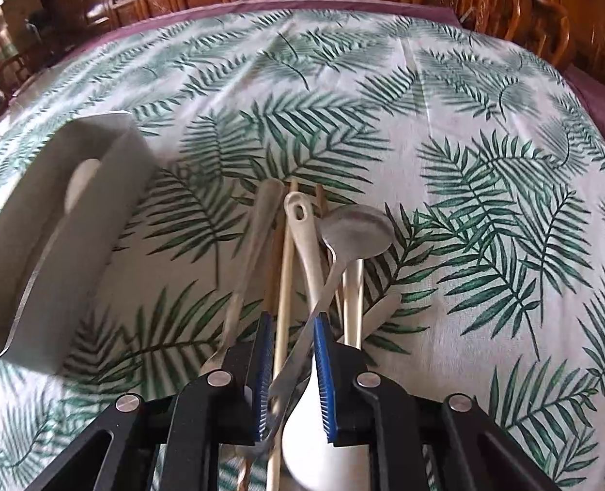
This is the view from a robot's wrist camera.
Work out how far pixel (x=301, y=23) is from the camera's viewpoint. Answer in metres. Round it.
About 0.38m from the camera.
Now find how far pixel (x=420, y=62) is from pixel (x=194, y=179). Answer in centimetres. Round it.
Somewhere around 30cm.
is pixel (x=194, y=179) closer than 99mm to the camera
No.
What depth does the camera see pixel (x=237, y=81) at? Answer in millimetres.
That's 286mm.
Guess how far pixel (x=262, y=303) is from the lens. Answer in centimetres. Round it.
It's 16cm away.
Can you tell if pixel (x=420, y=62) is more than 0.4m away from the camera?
No.
